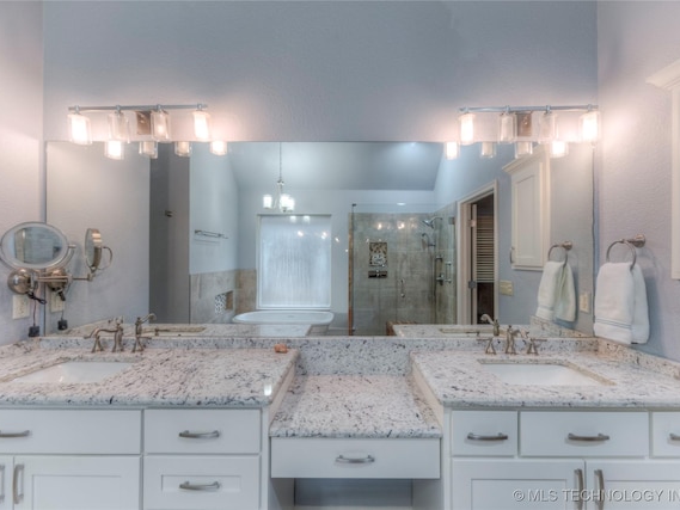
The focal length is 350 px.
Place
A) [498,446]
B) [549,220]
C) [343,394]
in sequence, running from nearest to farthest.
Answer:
[498,446], [343,394], [549,220]

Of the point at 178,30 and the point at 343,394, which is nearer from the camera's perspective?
the point at 343,394

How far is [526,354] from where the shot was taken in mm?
1716

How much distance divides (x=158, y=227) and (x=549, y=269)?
2080mm

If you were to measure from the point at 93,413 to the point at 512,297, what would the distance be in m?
1.88

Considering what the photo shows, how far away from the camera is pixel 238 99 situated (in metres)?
1.84

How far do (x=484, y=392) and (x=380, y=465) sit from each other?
0.44m

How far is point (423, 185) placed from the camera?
1.87m

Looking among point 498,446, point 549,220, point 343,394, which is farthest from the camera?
point 549,220

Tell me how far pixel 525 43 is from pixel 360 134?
976 mm

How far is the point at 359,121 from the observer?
1835mm

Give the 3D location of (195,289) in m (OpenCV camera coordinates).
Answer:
(-0.77, 0.18, 1.89)

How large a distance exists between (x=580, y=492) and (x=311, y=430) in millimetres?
928

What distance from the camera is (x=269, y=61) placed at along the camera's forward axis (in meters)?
1.83

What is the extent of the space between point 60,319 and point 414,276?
187 centimetres

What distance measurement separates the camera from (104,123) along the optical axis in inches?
73.8

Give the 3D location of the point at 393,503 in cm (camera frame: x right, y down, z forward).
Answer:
(26, 121, 170)

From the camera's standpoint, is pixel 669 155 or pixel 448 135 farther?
pixel 448 135

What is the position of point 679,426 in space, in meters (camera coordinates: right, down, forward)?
(1.14, 0.58, 1.15)

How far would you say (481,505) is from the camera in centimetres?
117

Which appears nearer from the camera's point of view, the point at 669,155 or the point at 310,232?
the point at 669,155

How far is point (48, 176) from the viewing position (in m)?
1.84

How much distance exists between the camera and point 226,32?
183 centimetres
